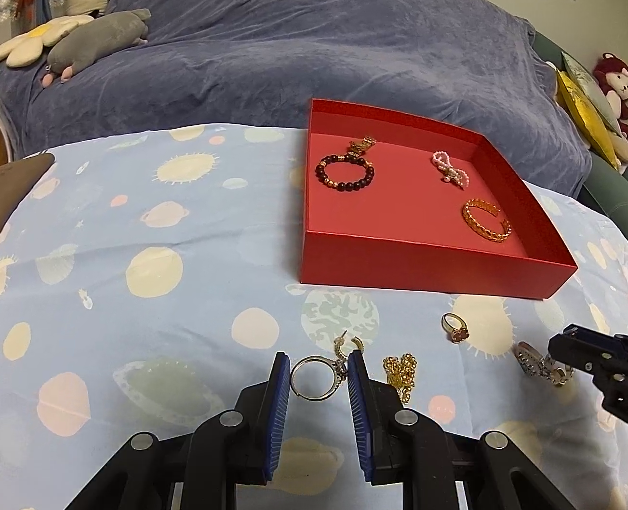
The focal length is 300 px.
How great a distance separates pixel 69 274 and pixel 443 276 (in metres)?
0.289

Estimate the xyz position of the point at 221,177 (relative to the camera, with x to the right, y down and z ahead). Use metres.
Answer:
(-0.089, -0.077, 0.276)

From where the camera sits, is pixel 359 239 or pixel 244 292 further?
pixel 244 292

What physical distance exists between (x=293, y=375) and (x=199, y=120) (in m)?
0.757

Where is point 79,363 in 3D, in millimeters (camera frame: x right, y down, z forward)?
(-153, 64, 139)

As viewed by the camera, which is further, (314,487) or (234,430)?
(314,487)

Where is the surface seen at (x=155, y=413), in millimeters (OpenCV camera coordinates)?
(-90, 85, 132)

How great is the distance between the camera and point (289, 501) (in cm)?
11.2

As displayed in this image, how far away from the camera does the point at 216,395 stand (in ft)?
0.481

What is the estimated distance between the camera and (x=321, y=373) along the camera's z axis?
0.538 ft

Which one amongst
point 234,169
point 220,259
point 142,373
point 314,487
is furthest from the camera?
point 234,169

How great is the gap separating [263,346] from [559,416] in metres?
0.238

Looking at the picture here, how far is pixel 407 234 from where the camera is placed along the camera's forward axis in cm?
25.3

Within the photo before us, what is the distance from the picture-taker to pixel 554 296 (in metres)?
0.236

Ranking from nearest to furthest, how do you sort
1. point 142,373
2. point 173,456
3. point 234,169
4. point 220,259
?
point 173,456 < point 142,373 < point 220,259 < point 234,169

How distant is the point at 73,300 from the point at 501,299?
1.130 feet

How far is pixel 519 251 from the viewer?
0.858ft

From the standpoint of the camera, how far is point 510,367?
178mm

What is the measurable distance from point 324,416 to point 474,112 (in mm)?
905

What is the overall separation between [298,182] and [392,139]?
0.164 m

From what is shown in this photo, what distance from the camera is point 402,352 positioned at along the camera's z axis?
17.9cm

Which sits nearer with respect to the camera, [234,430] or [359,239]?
[234,430]

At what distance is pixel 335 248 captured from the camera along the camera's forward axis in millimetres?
178
